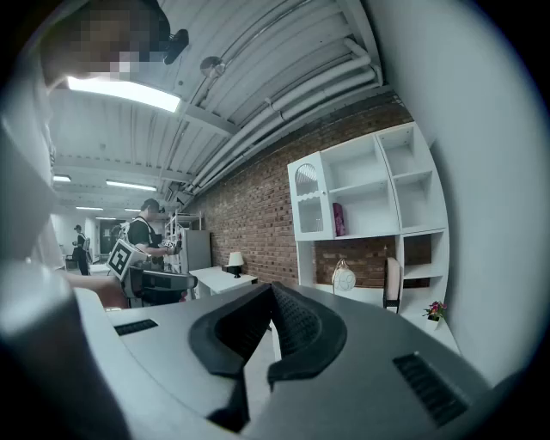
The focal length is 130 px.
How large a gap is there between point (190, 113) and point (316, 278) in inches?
92.77

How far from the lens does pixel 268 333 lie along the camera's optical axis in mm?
1166

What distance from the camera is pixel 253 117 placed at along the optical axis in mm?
1579

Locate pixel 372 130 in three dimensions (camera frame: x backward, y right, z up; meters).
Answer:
(-0.867, 0.918, 0.809)

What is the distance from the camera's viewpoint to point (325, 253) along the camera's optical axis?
1156mm

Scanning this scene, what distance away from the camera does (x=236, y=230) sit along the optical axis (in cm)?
210.9

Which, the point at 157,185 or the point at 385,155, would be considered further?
the point at 157,185

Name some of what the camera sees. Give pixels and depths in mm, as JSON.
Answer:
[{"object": "lamp", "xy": [344, 278], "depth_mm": 609}]

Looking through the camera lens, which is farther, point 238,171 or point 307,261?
point 238,171

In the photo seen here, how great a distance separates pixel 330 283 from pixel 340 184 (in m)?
0.91

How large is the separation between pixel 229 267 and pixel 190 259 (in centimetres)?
101.2

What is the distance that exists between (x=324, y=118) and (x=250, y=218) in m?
1.62

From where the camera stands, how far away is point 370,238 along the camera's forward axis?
0.90m

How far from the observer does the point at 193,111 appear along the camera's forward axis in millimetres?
1176

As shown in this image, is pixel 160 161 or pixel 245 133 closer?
pixel 245 133

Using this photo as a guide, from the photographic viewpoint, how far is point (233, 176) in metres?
2.29

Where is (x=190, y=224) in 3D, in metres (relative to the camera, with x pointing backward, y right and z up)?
(-3.545, -2.470, -0.184)

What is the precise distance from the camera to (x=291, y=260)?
139.4 centimetres
